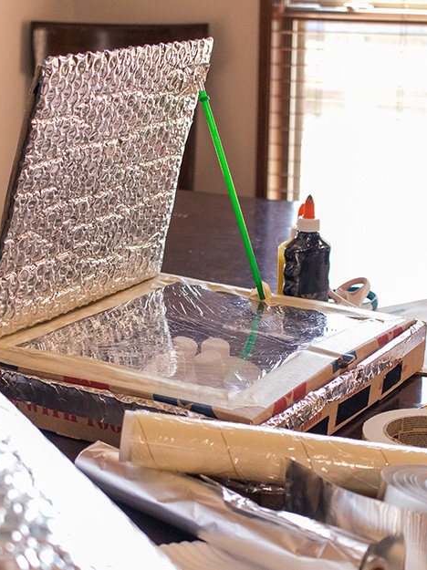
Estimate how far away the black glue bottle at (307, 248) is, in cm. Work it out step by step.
Edges: (310, 195), (302, 298)
Real span ≈ 14.2 cm
Apparent span = √((310 − 302)² + (298 − 195)²) = 103 px
Focal length ≈ 880 px
Depth = focal length × real span ÷ apparent span = 880 × 14.2 ÷ 103 = 121.3 cm
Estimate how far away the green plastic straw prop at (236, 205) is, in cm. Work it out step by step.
Edges: (199, 90), (266, 299)
Real span ≈ 29.8 cm
Apparent span = √((266 − 199)² + (299 − 90)²) = 219 px
Depth = focal length × real span ÷ apparent span = 880 × 29.8 ÷ 219 = 119.7 cm
